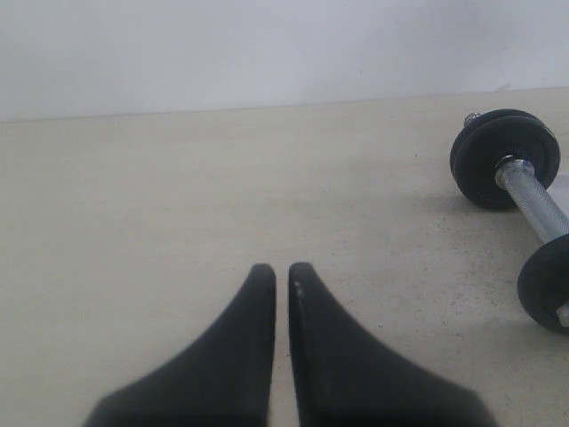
> Is pixel <379, 273> less than 30 in out from the lens? (Y/N)
Y
> Distance from camera to pixel <116, 205>: does it exceed 30 in? (Y/N)
N
> Work out which of pixel <102, 178> and pixel <385, 243> is closer to the camera.
pixel <385, 243>
> I want to know how far pixel <386, 248> is from the camera. Give it in inches. Number only.
15.2
> depth from camera for pixel <520, 112>
Give it in inches. Number only.
15.1
> What depth would a depth sensor at the camera report for pixel <424, 179>? Give it in inches. Number only.
18.8
> Please determine how far apart pixel <379, 273> and pixel <102, 178> are. Give it in inches. Number only.
13.4
